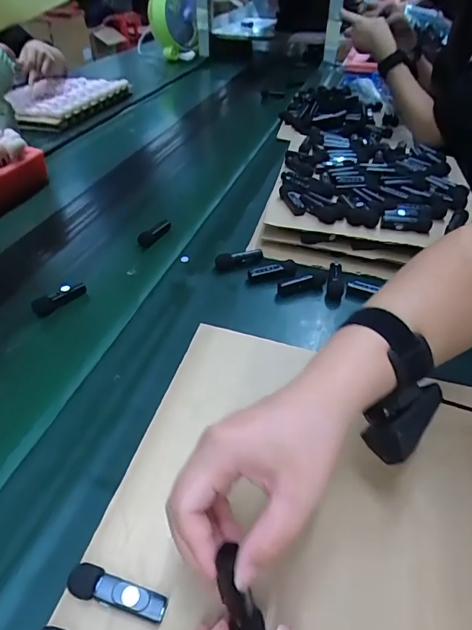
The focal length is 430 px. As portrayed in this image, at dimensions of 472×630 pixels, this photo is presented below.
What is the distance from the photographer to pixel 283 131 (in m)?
0.91

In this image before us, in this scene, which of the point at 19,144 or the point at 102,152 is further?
the point at 102,152

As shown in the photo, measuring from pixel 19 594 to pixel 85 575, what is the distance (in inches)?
1.87

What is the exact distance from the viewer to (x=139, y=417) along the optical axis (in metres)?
0.39

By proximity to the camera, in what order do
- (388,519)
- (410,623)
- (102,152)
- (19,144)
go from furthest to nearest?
(102,152), (19,144), (388,519), (410,623)

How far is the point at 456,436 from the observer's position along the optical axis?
0.38 meters

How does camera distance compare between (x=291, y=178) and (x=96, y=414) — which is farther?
(x=291, y=178)

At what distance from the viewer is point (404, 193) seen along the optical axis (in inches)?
23.95

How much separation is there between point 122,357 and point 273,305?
0.625 feet

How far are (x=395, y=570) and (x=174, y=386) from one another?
231 millimetres

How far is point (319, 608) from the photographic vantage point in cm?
28.3

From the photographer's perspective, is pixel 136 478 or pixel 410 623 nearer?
pixel 410 623

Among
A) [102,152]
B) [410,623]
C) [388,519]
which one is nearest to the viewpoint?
[410,623]

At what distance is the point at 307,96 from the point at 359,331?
856 millimetres

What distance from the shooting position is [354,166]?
0.67m

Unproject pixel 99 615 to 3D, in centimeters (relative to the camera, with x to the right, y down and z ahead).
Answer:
(-8.6, 18.9, 26.9)

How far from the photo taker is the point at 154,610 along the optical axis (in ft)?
0.88

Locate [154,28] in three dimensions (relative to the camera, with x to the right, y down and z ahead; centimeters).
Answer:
(-28.7, -101.2, 151.5)

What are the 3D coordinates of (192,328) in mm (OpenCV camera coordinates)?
(-47, 14, 459)

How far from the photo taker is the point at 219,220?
647 mm

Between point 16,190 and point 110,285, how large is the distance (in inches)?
13.17

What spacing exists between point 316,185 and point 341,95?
19.64 inches

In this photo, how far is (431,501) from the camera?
336 mm
